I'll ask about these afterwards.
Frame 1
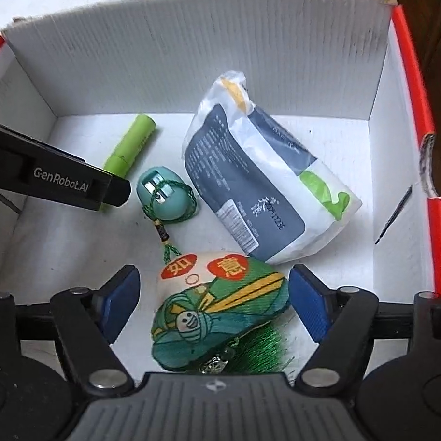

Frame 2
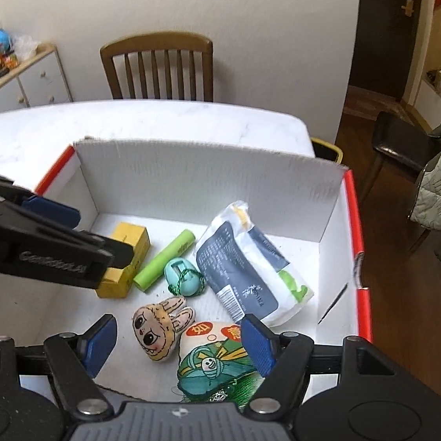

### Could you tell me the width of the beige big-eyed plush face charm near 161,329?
roughly 0.050 m

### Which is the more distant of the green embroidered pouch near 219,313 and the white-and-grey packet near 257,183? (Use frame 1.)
Farther: the white-and-grey packet

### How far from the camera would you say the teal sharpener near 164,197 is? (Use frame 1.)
It's about 0.229 m away.

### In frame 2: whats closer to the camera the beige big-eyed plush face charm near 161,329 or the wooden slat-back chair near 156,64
The beige big-eyed plush face charm is closer to the camera.

